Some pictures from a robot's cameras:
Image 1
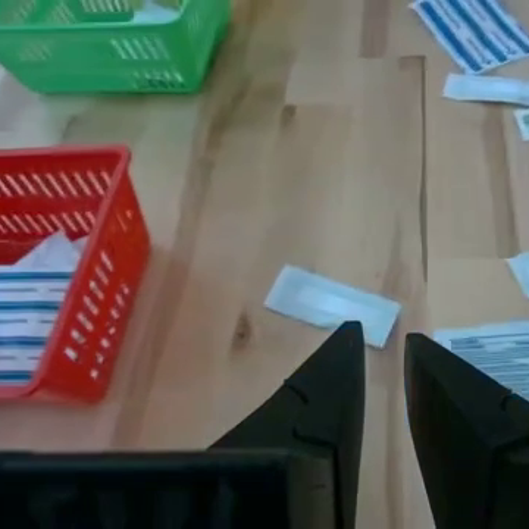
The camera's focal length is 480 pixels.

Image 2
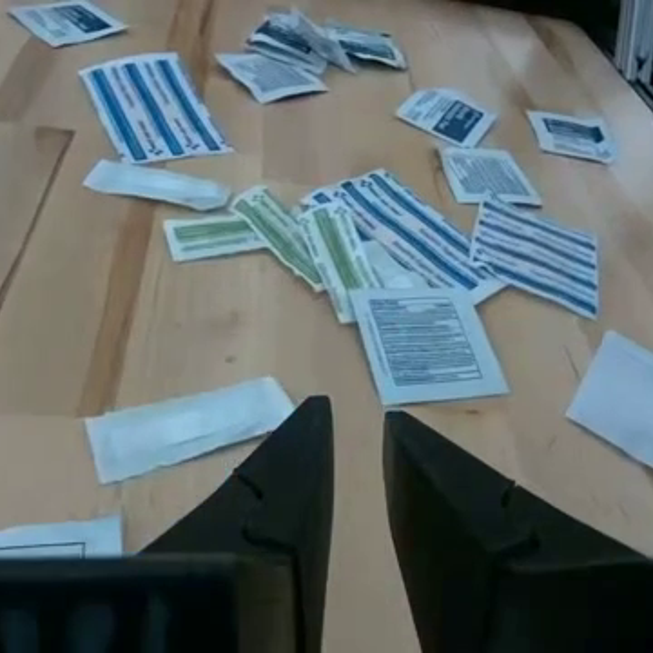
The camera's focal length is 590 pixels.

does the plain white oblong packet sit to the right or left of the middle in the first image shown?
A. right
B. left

A

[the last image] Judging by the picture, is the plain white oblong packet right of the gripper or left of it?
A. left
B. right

A

